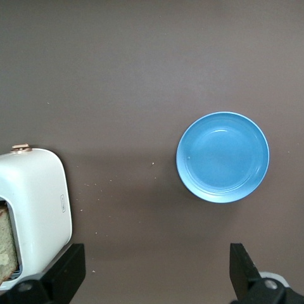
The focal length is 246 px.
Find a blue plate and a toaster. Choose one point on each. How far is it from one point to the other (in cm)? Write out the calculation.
Blue plate: at (223, 157), depth ≈ 53.7 cm
Toaster: at (32, 203), depth ≈ 40.7 cm
Gap in the image plane ≈ 35.4 cm
Depth gap = 53.7 - 40.7 = 13.0 cm
Straight-line distance = √(gap in the image plane² + depth gap²) = √(35.4² + 13.0²) = 37.7 cm
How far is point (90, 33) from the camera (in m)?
0.50
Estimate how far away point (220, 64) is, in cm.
51.1
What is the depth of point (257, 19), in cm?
49.8
